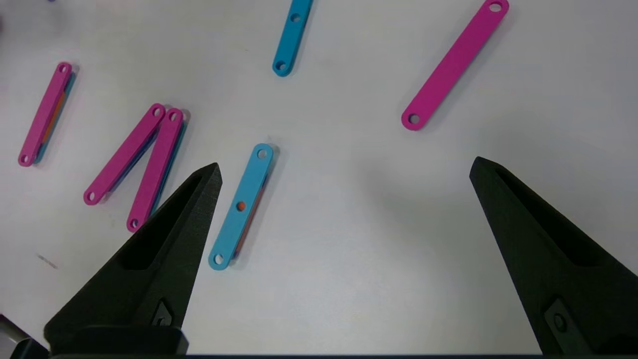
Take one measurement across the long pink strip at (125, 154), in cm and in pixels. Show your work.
Real size ≈ 13.0 cm
Opposite edges: (87, 204), (163, 106)
Size in the image = √((163 - 87)² + (204 - 106)²) = 124 px
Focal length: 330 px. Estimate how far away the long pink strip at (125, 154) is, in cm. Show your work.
Depth = focal length · real size / size in the image = 330 · 13.0 / 124 = 34.6 cm
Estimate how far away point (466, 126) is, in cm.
26.2
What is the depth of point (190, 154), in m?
0.32
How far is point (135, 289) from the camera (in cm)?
7.3
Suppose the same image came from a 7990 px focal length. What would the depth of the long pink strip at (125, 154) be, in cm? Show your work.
Depth = focal length · real size / size in the image = 7990 · 13.0 / 124 = 837.7 cm
